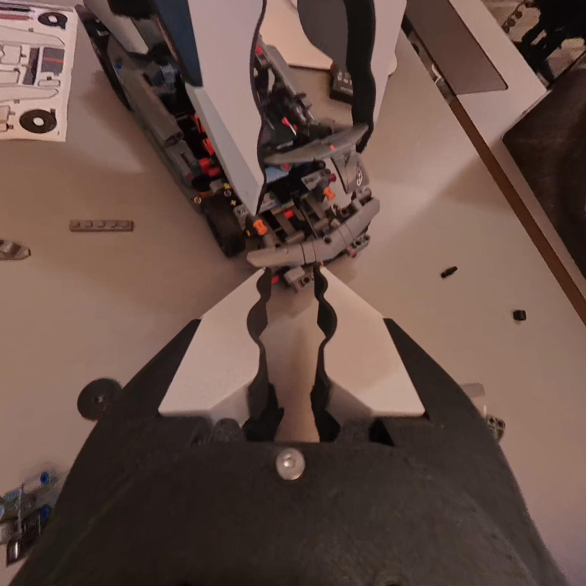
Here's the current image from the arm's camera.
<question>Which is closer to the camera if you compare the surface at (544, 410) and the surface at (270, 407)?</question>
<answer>The surface at (270, 407).</answer>
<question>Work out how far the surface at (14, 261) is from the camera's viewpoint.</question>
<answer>168 mm.</answer>
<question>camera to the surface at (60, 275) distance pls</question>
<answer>171 mm.</answer>
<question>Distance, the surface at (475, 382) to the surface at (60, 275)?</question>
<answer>323 mm.</answer>
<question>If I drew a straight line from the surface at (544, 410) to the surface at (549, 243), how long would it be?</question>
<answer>171 mm.</answer>
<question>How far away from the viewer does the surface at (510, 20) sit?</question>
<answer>1231 mm.</answer>
